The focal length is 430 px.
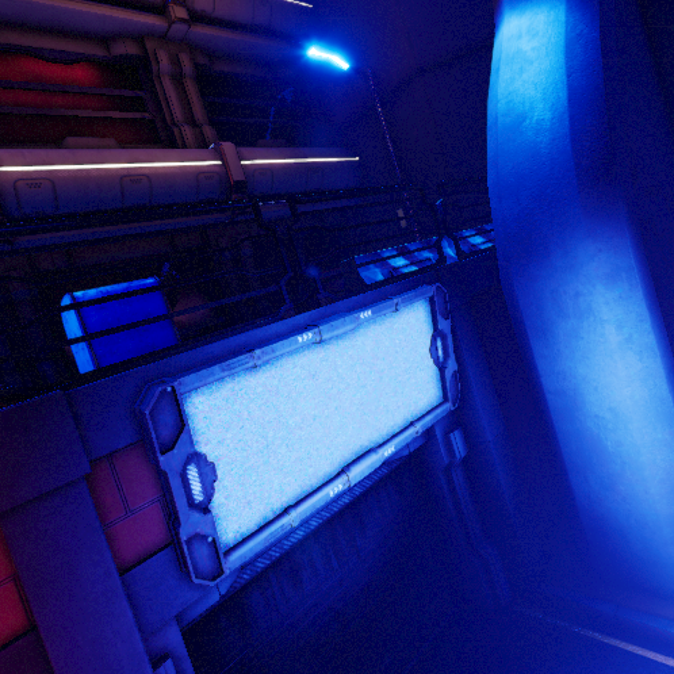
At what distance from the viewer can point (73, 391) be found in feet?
9.42

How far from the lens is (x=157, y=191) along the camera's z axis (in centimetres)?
892

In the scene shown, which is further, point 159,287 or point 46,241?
point 46,241

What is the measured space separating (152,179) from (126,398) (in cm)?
717

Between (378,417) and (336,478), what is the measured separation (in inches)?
32.2

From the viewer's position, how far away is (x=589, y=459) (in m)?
5.76

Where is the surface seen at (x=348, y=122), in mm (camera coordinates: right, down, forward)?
(310, -6571, 13170)

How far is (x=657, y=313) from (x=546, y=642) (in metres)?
4.28

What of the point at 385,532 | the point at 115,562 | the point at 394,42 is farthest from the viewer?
the point at 394,42

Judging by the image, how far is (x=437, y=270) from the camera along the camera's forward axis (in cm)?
590

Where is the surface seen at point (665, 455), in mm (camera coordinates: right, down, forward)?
(3790, 1371, 5311)

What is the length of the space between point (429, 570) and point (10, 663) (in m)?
5.13

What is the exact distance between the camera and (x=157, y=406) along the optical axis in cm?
292

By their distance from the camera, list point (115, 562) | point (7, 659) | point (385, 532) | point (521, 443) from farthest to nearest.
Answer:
point (521, 443), point (385, 532), point (115, 562), point (7, 659)

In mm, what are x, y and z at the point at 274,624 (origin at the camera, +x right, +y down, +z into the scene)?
(-680, 3029, 4592)

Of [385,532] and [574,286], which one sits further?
[385,532]

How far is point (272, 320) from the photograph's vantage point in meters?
4.28

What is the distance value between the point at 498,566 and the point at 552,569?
0.86m

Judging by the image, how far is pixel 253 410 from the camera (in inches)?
139

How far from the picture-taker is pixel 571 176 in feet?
17.3

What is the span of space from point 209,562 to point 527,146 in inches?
233

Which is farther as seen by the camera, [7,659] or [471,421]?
[471,421]

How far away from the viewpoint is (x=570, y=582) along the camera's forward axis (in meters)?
6.24
